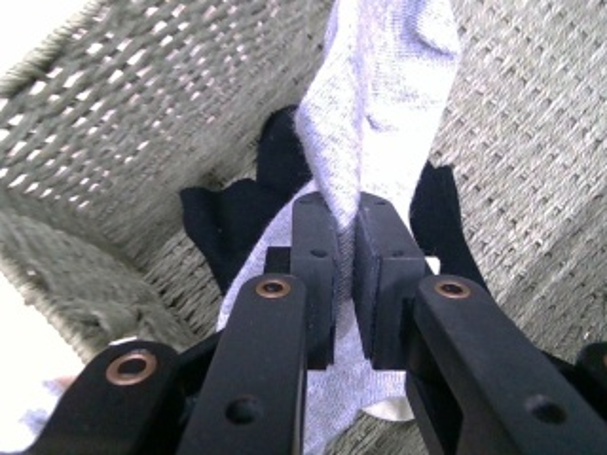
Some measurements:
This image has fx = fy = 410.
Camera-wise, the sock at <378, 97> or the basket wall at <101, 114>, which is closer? the sock
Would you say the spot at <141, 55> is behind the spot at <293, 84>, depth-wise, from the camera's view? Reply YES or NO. NO
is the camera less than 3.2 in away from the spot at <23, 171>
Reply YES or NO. NO
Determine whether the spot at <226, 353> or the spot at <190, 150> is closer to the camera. the spot at <226, 353>
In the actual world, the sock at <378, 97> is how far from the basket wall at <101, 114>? 6 in
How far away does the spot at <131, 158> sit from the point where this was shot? 10 in
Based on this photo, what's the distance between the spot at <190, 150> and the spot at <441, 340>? 9 in
